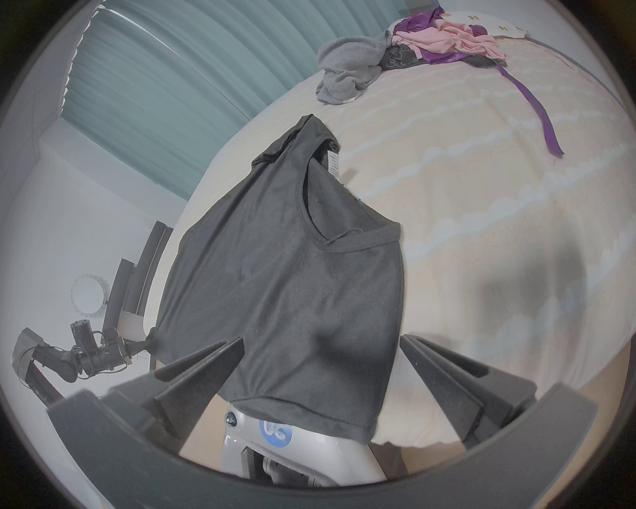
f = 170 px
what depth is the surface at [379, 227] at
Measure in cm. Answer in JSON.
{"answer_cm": 13.3}
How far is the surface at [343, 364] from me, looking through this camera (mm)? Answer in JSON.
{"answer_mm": 105}
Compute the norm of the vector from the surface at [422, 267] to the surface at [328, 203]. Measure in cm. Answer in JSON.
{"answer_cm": 10.6}
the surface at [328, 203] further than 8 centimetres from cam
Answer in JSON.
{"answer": true}
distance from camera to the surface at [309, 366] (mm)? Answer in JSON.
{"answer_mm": 118}
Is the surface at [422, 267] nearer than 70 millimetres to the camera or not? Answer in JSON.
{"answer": false}
